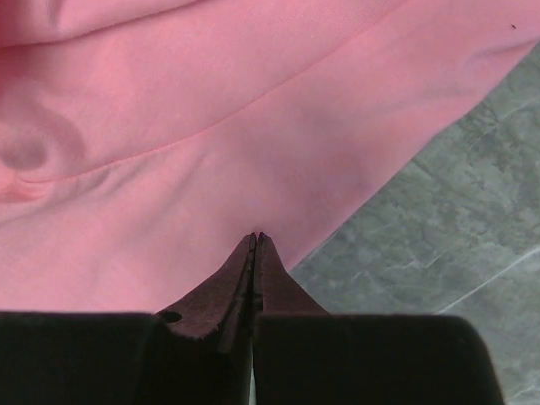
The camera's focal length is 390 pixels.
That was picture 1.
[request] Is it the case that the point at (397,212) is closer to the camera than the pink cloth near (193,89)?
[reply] No.
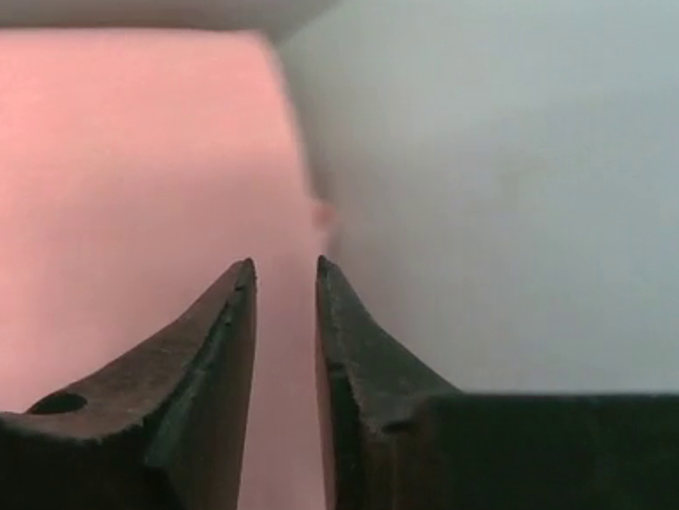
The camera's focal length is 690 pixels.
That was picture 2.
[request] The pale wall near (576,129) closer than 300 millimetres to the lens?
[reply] Yes.
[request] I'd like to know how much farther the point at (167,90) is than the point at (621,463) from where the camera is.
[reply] 133 millimetres.
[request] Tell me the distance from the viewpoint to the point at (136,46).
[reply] 165 millimetres.
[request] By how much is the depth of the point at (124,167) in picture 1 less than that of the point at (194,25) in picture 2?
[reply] 52 millimetres.
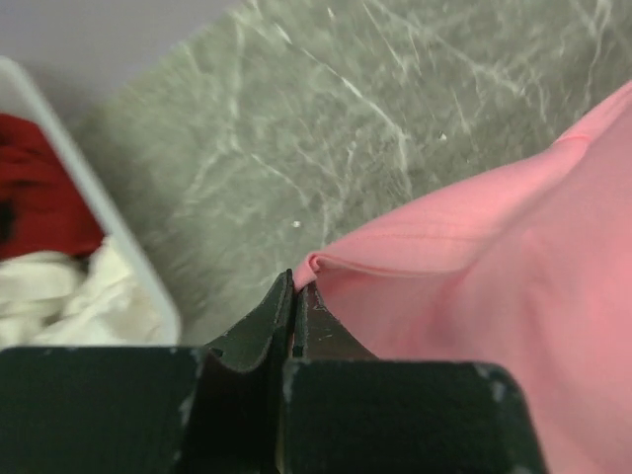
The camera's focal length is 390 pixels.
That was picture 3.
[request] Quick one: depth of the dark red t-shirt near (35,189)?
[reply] 343 millimetres.
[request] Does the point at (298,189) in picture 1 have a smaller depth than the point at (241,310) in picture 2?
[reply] No.
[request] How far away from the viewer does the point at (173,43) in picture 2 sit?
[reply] 170 millimetres.
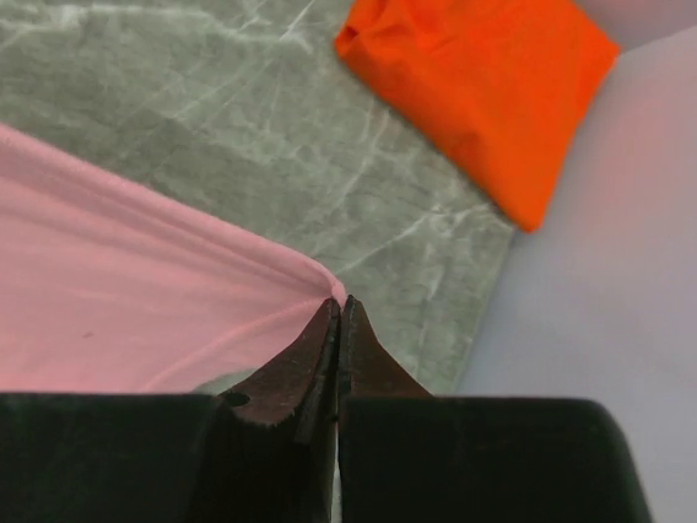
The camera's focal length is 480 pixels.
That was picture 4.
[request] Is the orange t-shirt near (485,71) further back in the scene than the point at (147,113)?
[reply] Yes.
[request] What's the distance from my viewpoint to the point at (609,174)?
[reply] 410 millimetres.
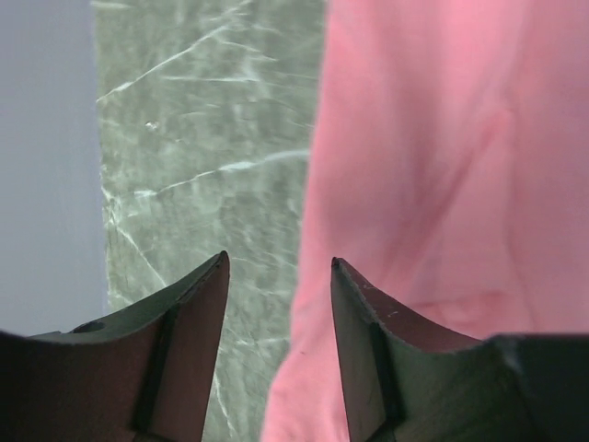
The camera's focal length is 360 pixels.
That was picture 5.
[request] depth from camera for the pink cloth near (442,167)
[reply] 181 millimetres.
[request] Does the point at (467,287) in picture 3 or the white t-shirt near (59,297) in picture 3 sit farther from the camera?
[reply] The white t-shirt near (59,297) in picture 3.
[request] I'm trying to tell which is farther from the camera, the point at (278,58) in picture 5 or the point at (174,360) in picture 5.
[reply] The point at (278,58) in picture 5.
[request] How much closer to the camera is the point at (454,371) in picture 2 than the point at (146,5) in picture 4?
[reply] 119 millimetres.
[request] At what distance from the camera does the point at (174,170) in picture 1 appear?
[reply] 136 millimetres.
